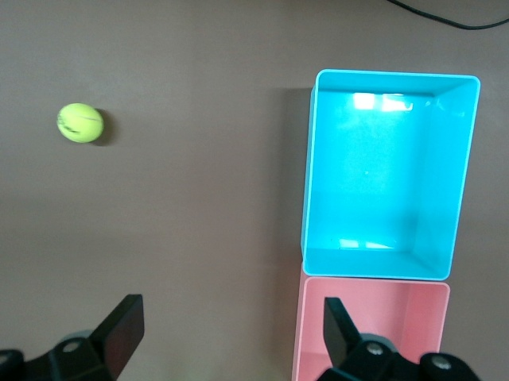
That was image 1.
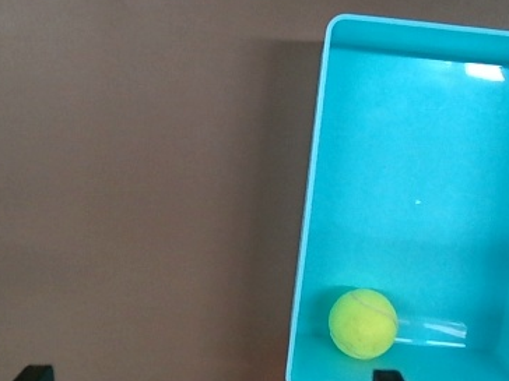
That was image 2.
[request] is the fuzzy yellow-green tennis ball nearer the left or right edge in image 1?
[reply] Left.
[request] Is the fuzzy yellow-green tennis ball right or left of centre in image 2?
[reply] Right.
